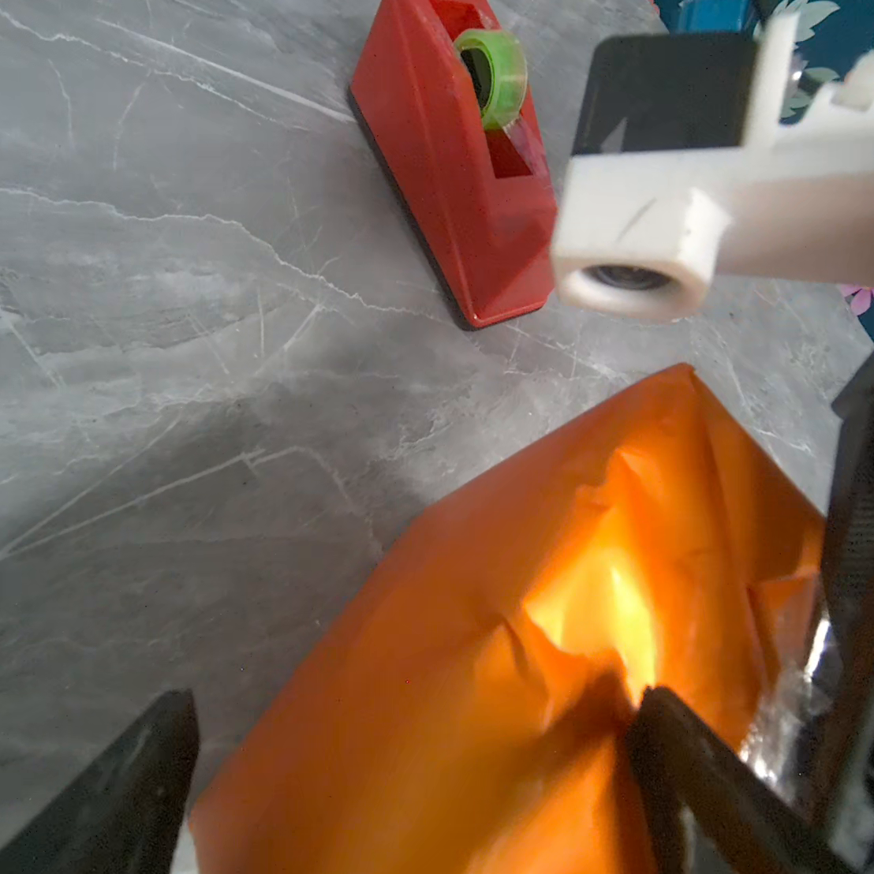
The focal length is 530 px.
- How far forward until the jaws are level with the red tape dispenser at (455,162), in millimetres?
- ~213 millimetres
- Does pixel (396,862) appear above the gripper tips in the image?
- No
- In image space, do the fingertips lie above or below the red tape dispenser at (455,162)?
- Below
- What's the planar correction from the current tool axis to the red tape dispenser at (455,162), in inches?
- Right by 0.6 inches, then up by 2.9 inches
